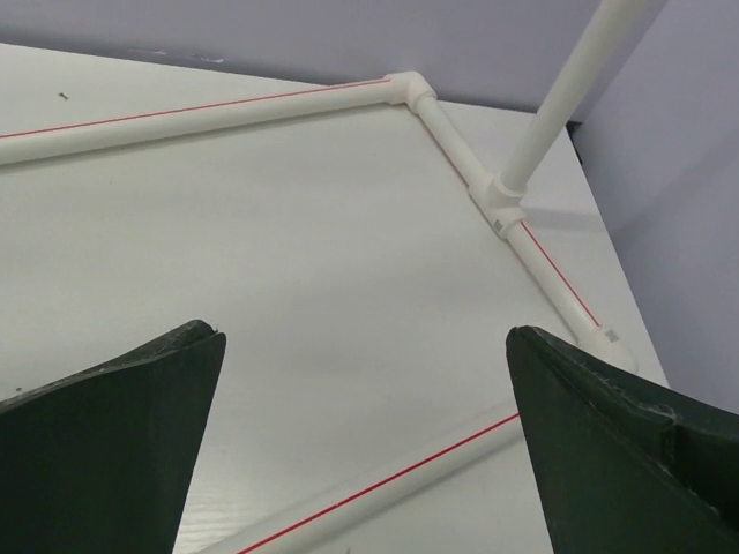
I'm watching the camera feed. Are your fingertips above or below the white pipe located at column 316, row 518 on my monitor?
Above
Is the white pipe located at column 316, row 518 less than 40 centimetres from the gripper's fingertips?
Yes
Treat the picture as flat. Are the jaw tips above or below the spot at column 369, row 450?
Above
